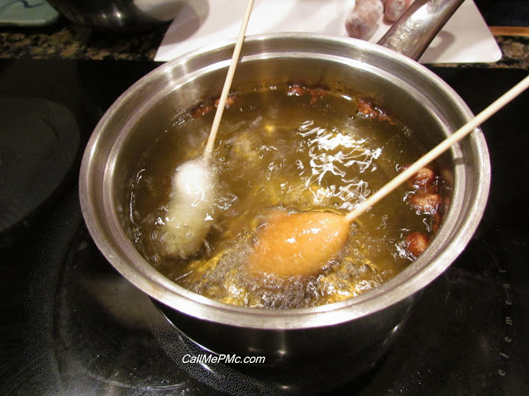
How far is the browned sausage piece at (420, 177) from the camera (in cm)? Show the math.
Endpoints: (405, 181), (435, 181)
Physical span ~ 1.8 cm
Span in pixels = 435 - 405 = 30 px
Focal length ~ 440 px
Depth = focal length * physical span / span in pixels = 440 * 1.8 / 30 = 26.4 cm
